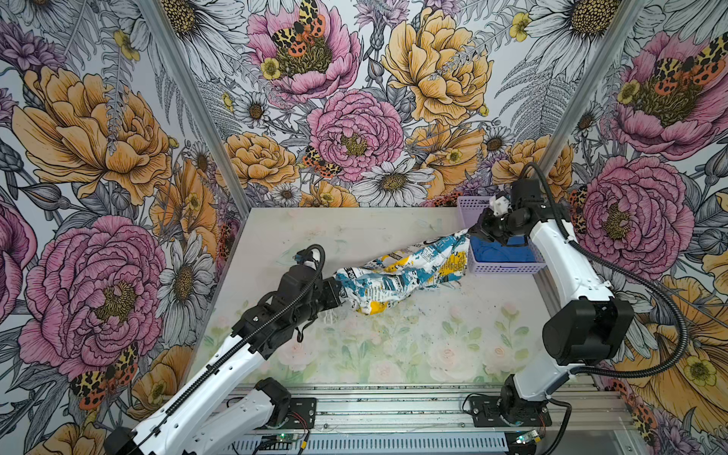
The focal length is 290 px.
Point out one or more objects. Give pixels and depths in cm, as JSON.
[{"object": "lavender plastic laundry basket", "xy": [472, 208], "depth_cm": 120.7}, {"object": "white teal yellow printed garment", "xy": [373, 286], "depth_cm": 76.8}, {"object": "blue cloth garment", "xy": [488, 250], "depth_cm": 105.4}, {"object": "white slotted cable duct", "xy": [474, 443], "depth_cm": 71.8}, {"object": "aluminium mounting rail", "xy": [361, 407], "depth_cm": 78.1}]
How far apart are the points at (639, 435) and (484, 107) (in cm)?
99.9
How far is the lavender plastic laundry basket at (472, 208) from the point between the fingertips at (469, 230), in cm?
39.5
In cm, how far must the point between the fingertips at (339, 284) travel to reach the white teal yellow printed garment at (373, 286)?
9.2
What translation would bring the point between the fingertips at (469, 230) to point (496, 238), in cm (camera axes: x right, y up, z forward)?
3.8, -2.2, -9.5
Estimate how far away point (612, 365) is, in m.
0.814
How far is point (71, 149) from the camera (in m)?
0.541
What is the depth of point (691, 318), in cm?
61.2
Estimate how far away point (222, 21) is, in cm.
76.1
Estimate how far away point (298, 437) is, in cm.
71.9
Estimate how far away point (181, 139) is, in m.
0.854
